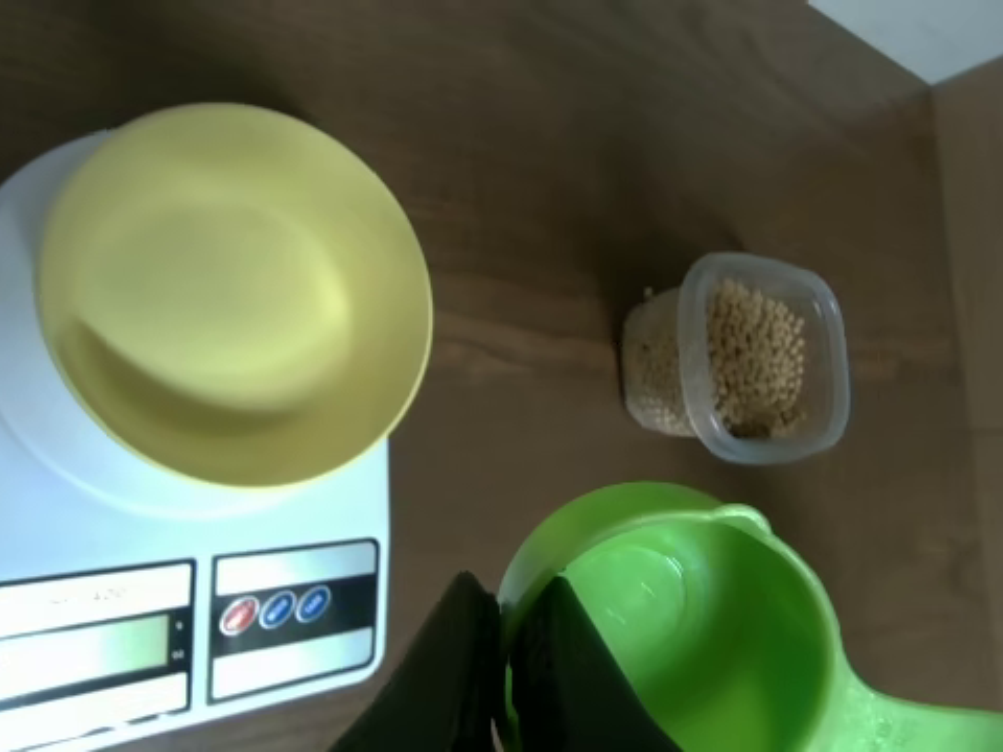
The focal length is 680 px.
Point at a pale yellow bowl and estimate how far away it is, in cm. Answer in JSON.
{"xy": [232, 293], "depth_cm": 24.1}
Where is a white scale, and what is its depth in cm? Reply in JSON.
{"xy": [28, 606], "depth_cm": 21.5}
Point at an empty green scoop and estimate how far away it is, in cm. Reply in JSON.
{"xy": [688, 625], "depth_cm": 10.9}
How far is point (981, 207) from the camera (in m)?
0.759
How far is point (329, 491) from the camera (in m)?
0.278
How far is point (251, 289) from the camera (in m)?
0.245
